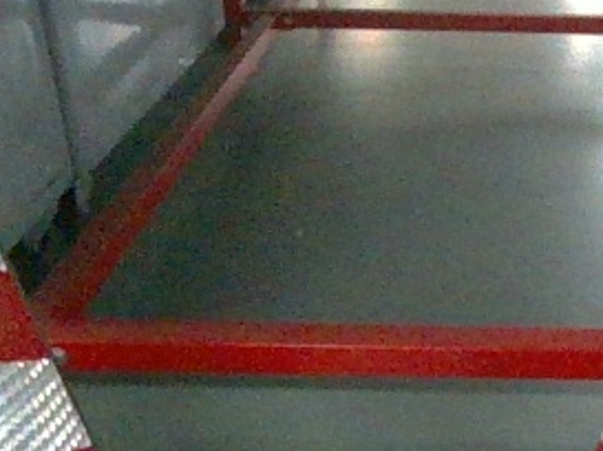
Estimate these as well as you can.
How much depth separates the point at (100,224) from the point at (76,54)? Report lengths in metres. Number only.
0.22
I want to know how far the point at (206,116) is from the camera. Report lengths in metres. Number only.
1.53
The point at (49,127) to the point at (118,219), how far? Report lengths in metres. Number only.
0.22
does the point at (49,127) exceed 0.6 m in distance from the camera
Yes
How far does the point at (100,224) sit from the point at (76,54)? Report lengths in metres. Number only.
0.33
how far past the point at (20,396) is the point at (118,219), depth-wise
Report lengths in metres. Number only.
0.59
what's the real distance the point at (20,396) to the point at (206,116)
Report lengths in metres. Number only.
0.99
